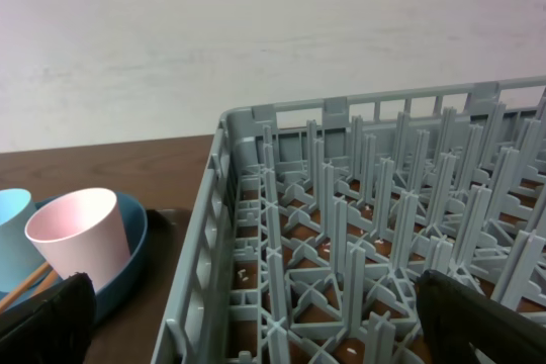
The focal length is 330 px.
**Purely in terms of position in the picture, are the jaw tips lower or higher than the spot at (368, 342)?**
higher

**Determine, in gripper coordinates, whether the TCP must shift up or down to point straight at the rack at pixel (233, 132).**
down

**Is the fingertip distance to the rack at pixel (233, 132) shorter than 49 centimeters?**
yep

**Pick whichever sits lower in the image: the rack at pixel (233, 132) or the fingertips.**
the fingertips

